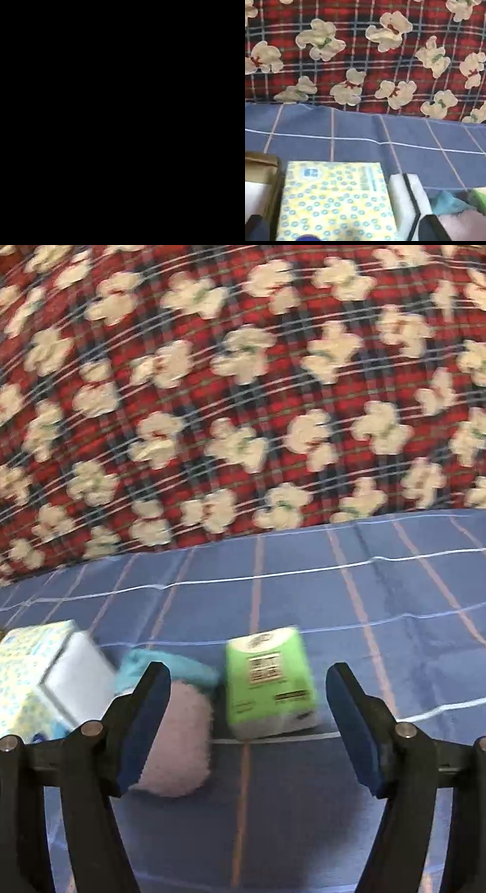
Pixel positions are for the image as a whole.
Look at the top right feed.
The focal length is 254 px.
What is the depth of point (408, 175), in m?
0.23
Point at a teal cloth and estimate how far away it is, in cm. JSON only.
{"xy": [447, 203], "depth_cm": 23.4}
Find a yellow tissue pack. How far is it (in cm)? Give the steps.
Pixel: (339, 222)
Edge pixels: (277, 224), (400, 236)
Apparent size = sqrt((400 - 277)^2 + (236 - 224)^2) = 124 px
Real size: about 9.1 cm
Depth = focal length * real size / apparent size = 254 * 9.1 / 124 = 18.6 cm
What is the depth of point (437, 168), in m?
0.34
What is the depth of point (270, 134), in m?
0.36
